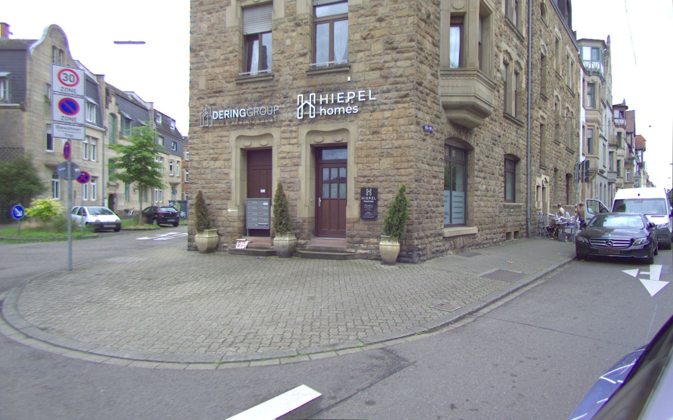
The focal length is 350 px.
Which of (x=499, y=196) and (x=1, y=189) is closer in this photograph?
(x=499, y=196)

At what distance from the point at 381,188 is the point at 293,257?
2927mm

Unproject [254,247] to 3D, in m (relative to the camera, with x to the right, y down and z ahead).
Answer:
(-2.25, 1.18, 10.15)

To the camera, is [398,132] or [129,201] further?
[129,201]

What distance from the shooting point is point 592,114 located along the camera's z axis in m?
27.4

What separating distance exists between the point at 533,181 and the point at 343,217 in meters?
10.7

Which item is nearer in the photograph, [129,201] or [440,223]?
[440,223]

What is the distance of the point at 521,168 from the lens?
1526 cm

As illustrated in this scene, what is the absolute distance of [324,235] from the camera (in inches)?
398

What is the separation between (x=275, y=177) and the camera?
32.7ft

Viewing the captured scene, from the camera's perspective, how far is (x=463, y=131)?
35.1ft

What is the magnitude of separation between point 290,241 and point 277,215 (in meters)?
0.76

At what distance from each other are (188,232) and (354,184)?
549cm

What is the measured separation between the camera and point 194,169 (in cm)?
1082

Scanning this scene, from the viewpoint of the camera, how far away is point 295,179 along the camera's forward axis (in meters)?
9.74

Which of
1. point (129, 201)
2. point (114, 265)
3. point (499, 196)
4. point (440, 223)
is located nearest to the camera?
point (114, 265)

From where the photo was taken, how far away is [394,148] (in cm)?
888

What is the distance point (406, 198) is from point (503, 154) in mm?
6981

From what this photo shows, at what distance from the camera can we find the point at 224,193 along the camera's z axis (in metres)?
10.5

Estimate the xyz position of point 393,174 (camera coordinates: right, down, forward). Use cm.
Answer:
(158, -77, 890)

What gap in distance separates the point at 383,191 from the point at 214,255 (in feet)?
16.4

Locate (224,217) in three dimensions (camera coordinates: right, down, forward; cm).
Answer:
(-325, 34, 1049)

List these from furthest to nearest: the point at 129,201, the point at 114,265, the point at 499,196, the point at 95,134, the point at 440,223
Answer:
the point at 129,201, the point at 95,134, the point at 499,196, the point at 440,223, the point at 114,265
